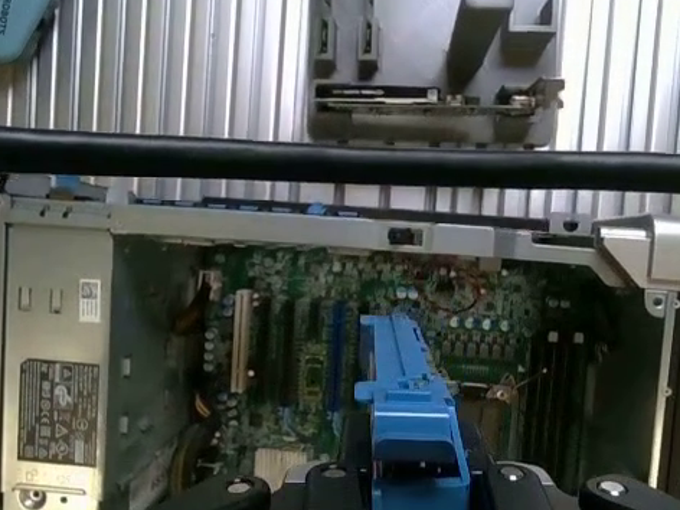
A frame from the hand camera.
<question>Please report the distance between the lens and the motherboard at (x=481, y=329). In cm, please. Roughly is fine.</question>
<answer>47 cm</answer>
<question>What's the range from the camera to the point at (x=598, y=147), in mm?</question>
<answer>471 mm</answer>
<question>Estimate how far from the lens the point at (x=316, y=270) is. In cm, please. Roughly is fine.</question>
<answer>48 cm</answer>
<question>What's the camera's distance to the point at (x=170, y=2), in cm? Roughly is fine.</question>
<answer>50 cm</answer>
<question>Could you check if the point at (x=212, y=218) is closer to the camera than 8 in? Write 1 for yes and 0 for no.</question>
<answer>0</answer>
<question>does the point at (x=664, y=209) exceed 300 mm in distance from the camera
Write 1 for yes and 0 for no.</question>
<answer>1</answer>
